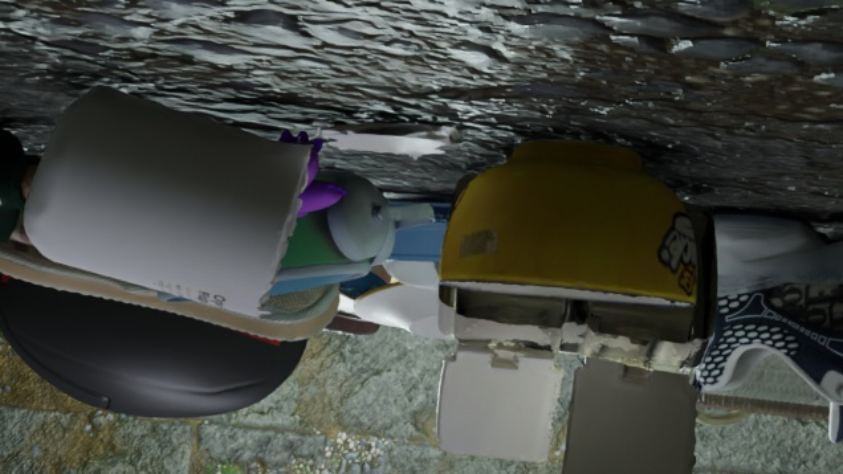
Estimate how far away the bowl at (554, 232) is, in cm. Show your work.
Endpoints: (445, 230), (700, 256)
Physical size ≈ 11.6 cm
Size in pixels = √((700 − 445)² + (256 − 230)²) = 256 px
Focal length ≈ 1220 px
Distance from the camera = focal length × physical size ÷ size in pixels = 1220 × 11.6 ÷ 256 = 55.3 cm
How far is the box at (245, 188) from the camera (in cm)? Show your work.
Endpoints: (76, 100), (433, 152)
Physical size ≈ 15.2 cm
Size in pixels = √((433 − 76)² + (152 − 100)²) = 361 px
Distance from the camera = focal length × physical size ÷ size in pixels = 1220 × 15.2 ÷ 361 = 51.4 cm
